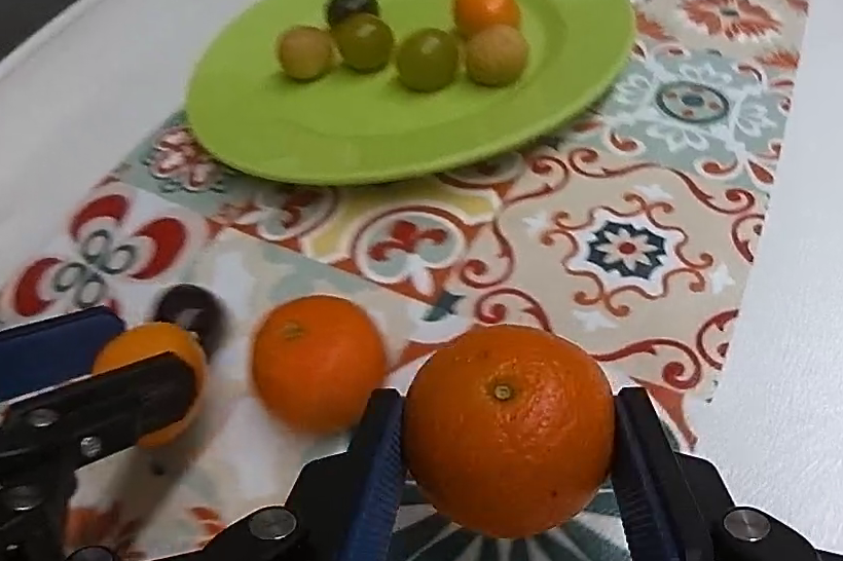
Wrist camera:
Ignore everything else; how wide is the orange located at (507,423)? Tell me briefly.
Approximately 3.7 cm.

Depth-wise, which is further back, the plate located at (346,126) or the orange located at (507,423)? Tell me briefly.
The plate is more distant.

